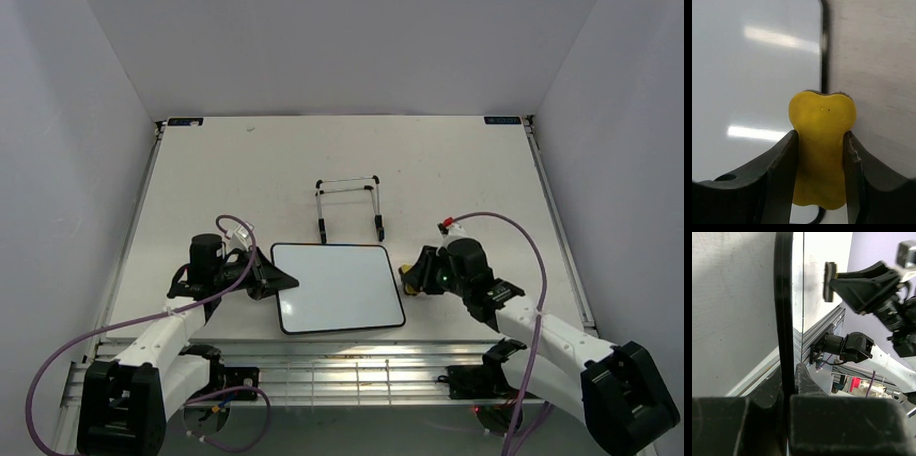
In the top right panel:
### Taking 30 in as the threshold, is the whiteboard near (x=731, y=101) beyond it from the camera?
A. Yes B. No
B.

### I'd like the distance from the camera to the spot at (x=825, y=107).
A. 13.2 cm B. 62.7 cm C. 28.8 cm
A.

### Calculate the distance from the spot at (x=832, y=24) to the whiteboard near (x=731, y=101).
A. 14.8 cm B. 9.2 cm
A.

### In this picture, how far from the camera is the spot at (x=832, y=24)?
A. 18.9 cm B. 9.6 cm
A.

